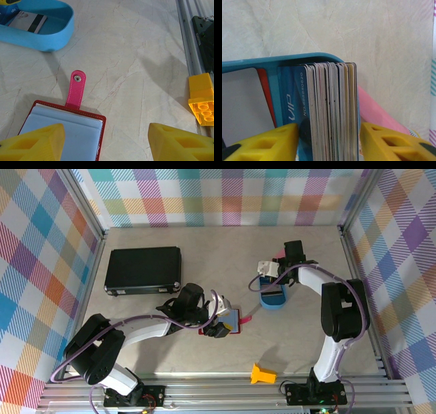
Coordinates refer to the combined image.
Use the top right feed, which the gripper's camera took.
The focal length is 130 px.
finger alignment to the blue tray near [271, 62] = 5.0 centimeters to the left / 3.6 centimeters up
